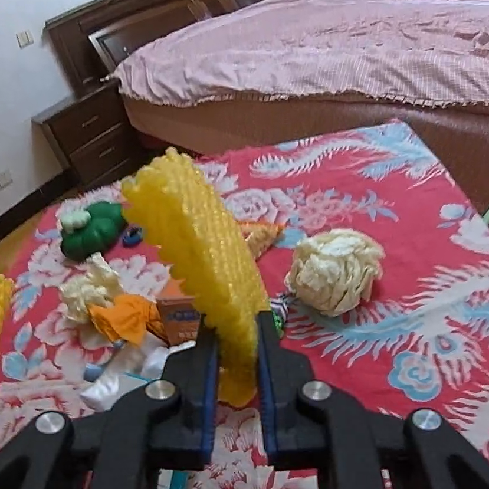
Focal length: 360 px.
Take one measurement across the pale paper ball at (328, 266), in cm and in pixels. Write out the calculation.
Physical size ~ 6.2 cm
Edge pixels: (294, 249), (371, 288)
Size in pixels = sqrt((371 - 294)**2 + (288 - 249)**2) = 86 px
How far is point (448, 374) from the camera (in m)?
0.185
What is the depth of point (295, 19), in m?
1.741
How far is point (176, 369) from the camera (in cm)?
8.9
